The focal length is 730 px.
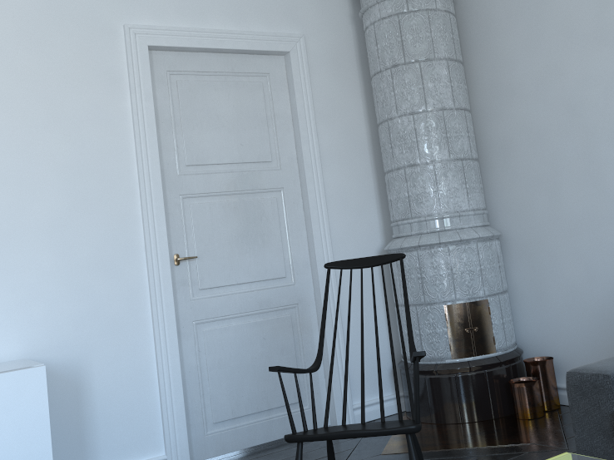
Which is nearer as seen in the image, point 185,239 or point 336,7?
point 185,239

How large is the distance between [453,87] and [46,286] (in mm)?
2574

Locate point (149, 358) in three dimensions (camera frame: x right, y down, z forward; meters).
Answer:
(-0.84, 0.68, 4.01)

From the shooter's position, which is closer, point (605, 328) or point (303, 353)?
point (605, 328)

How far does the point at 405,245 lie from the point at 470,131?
2.73 ft

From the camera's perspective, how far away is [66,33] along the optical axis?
13.0ft

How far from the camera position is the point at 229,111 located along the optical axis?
4439 mm

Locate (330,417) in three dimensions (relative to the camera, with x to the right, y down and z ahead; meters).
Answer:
(0.15, 1.13, 4.57)

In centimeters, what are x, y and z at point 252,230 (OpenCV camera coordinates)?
(-33, 0, 444)

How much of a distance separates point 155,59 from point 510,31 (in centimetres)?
215

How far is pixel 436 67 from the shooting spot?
4.39 m

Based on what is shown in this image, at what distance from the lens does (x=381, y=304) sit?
478cm

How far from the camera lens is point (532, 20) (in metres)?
4.22

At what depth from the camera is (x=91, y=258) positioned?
3912 mm

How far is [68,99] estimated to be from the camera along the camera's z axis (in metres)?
3.93

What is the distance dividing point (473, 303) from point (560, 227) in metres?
0.67

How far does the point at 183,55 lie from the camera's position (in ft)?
14.2

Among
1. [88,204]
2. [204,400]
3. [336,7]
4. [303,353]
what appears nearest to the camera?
[88,204]

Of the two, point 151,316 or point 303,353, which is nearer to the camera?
point 151,316

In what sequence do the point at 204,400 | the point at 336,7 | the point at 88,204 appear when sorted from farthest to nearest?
1. the point at 336,7
2. the point at 204,400
3. the point at 88,204

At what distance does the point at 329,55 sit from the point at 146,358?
223cm

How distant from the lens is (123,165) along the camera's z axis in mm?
4042

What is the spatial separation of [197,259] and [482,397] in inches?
71.0
